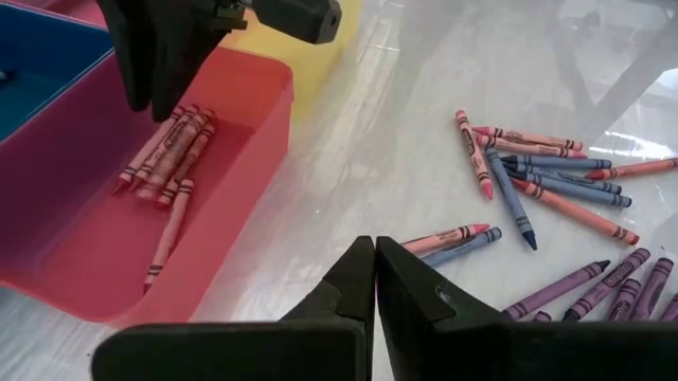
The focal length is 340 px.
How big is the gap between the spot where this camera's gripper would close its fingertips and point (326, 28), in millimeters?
116

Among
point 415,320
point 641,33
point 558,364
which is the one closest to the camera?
point 558,364

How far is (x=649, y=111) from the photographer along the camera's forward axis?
34.3cm

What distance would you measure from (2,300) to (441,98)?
36.3cm

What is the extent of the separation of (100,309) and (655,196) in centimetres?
41.5

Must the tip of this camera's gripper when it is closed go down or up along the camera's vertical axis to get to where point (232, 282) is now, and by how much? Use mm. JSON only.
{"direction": "down", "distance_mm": 37}

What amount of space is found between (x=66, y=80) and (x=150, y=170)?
145 mm

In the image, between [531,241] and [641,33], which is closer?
[531,241]

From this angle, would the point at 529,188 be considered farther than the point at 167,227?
Yes

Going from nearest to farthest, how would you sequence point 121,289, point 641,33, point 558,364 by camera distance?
point 558,364 < point 121,289 < point 641,33

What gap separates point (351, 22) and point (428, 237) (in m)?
0.27

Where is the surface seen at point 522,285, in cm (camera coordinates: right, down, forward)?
(12.1, 6.1, 22.8)

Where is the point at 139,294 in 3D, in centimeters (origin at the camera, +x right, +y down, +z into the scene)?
(-12.4, 6.2, 20.8)

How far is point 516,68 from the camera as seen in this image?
0.37m

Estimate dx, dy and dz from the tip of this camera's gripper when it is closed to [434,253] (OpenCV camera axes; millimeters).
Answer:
(52, 21, 121)

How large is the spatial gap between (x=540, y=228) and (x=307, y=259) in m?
0.17

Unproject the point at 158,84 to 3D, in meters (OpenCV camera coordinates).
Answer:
(-0.106, -0.064, 0.197)

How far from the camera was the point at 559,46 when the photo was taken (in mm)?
404

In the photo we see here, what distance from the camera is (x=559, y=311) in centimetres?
21.9

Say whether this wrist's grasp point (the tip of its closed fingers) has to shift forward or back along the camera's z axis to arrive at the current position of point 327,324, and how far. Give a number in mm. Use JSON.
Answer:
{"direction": "back", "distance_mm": 73}

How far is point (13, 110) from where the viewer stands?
0.941 feet

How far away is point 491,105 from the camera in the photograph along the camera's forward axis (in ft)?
1.09

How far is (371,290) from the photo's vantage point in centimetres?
7.1

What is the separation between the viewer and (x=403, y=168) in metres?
0.28

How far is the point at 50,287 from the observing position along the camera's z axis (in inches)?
8.15

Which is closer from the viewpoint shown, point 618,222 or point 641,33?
point 618,222

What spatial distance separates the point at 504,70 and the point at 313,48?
0.684ft
